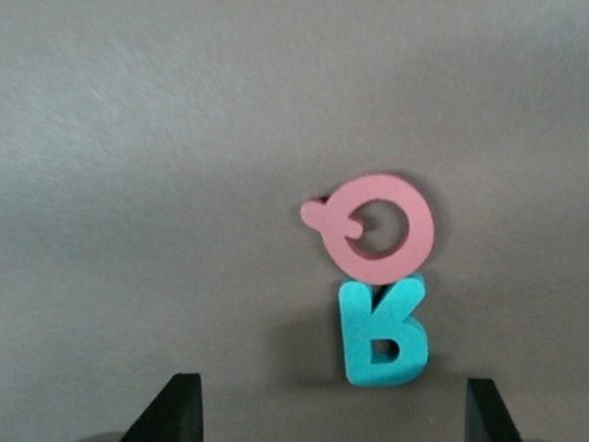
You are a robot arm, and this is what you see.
Considering the pink round letter at [330, 216] and the blue foam letter at [387, 325], the one nearest the gripper tips turns out to be the blue foam letter.
